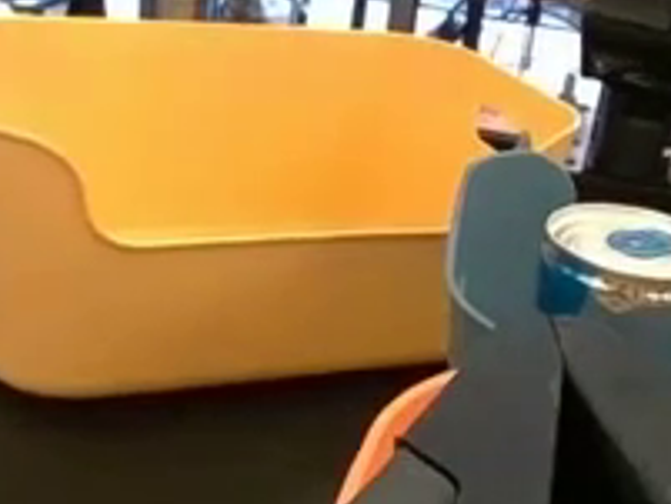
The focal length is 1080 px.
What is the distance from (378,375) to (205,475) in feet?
0.352

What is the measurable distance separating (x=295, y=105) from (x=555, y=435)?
52.9 centimetres

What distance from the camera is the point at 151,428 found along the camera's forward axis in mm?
442

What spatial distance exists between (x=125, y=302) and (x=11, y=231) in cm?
4.8

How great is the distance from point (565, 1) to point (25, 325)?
1.640 metres

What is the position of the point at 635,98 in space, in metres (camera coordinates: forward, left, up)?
(0.733, -0.210, 0.107)

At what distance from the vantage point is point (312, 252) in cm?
42.9

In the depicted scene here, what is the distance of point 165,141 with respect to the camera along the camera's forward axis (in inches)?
22.84

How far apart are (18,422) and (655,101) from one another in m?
0.479

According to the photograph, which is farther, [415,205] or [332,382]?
[415,205]

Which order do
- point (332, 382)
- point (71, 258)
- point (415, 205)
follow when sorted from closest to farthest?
point (71, 258) → point (332, 382) → point (415, 205)

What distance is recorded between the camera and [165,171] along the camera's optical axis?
0.585 meters

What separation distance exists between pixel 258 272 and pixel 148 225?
179 mm

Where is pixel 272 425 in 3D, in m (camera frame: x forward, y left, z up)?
(0.450, 0.024, -0.070)

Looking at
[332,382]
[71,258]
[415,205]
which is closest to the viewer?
[71,258]

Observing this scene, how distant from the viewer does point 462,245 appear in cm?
35.4

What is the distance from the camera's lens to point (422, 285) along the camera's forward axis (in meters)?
0.457

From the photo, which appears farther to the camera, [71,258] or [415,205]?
[415,205]

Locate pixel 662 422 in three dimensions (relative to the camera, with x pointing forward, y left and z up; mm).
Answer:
(78, -24, -12)

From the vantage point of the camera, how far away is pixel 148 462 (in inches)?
16.63

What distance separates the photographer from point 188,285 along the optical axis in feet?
1.369

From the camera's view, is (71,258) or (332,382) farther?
(332,382)

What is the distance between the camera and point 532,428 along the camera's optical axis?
0.078 metres
